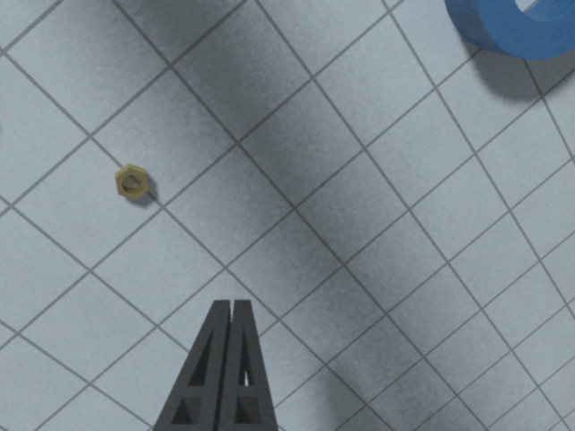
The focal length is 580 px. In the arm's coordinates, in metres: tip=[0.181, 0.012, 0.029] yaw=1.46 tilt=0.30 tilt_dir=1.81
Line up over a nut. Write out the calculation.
Nut: at (133, 191)
Spot straight below the gripper: (186, 199)
Gap right in the image ~ -0.018 m
Gap up in the image ~ 0.006 m
Image right, in the arm's axes = (cos(yaw), sin(yaw)) = (cos(1.46), sin(1.46)) = (0.111, 0.994)
Image up, in the arm's axes = (-sin(yaw), cos(yaw)) = (-0.994, 0.111)
Move = gap right * image right + gap up * image up = -0.018 * (0.111, 0.994) + 0.006 * (-0.994, 0.111) = (-0.008, -0.017) m
Goal = tip + move = (0.181, 0.012) + (-0.008, -0.017) = (0.173, -0.005) m
Length of the move = sqrt((-0.008)**2 + (-0.017)**2) = 0.019 m
Lined up already (within 0.02 m)? 0.019 < 0.02, so yes
